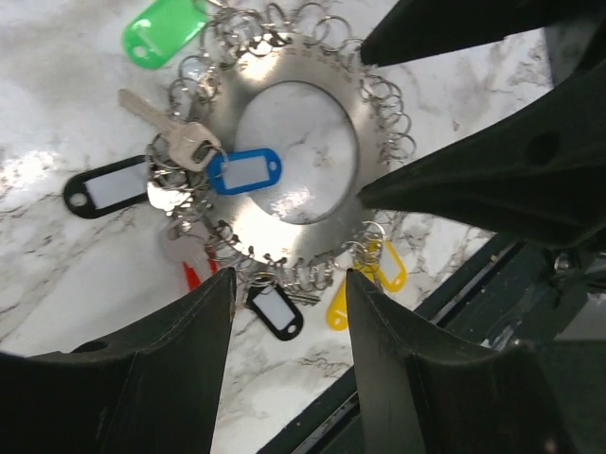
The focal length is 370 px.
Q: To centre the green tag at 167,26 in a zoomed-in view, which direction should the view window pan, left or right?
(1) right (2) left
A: 2
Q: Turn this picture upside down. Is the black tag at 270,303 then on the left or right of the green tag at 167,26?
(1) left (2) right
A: 1
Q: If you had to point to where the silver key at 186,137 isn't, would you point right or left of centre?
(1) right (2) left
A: 1
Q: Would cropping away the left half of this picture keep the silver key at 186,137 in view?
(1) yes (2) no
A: 2
